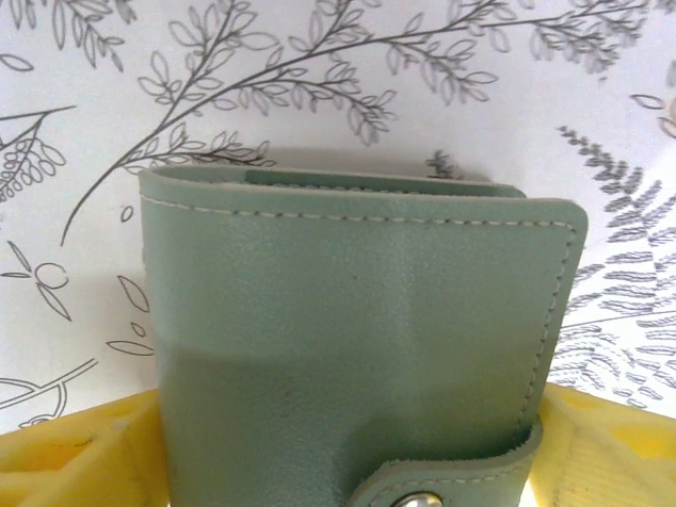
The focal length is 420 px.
how far away is point x=216, y=460 from the camera in this shot Answer: 7.1 cm
camera to point x=512, y=328 distance pls Answer: 6.7 cm
Point x=563, y=47: more than 3 cm from the lens or not? True or false? Answer: True
